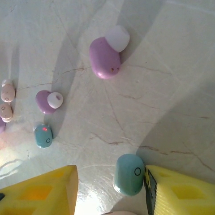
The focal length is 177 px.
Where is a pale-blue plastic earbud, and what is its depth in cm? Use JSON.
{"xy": [129, 174], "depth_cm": 9.2}
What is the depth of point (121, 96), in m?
0.100
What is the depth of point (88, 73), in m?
0.116
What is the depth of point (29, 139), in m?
0.211
